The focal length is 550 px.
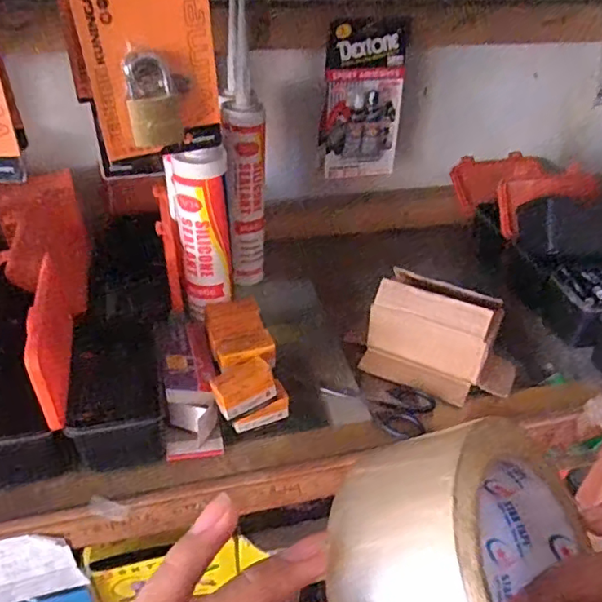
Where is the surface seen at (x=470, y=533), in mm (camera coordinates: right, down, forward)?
(48, 65, 152)

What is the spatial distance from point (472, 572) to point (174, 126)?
240 millimetres

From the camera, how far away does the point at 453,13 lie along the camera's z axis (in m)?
0.680

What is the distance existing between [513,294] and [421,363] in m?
0.215

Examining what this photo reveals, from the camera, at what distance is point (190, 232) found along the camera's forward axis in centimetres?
51.6

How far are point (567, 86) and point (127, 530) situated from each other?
78.3 cm

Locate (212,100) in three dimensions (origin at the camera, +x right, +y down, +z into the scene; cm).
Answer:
(-4.5, -10.1, 28.6)

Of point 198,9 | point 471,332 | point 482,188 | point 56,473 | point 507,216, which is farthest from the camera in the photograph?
point 482,188

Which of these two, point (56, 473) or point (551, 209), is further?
point (551, 209)

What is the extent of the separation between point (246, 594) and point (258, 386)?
1.056 feet

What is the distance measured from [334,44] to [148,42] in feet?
1.435

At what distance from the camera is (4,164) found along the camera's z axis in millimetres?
247

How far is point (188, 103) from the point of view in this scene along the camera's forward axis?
28.2 cm

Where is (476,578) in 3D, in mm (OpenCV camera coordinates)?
(48, 75, 146)

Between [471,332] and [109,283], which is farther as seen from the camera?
[109,283]

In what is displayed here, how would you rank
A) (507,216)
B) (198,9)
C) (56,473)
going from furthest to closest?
(507,216)
(56,473)
(198,9)

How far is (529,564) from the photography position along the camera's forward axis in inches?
8.46

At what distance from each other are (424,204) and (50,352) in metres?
0.577

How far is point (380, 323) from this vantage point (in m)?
0.576

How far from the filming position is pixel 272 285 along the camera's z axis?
822 mm

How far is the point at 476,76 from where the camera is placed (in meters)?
0.747

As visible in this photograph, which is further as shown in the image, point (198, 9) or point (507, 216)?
point (507, 216)

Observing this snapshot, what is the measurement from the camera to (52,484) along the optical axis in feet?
1.533
